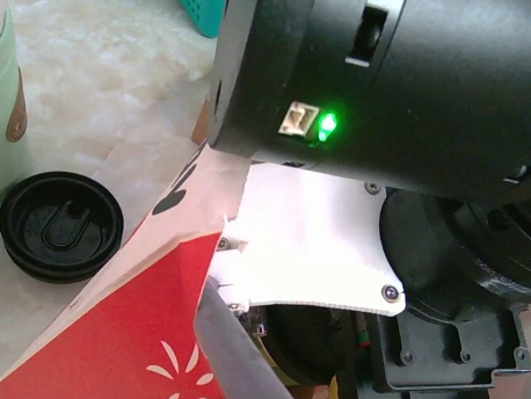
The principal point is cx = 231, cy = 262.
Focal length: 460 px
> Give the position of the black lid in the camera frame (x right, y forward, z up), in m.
[-0.137, 0.364, 0.035]
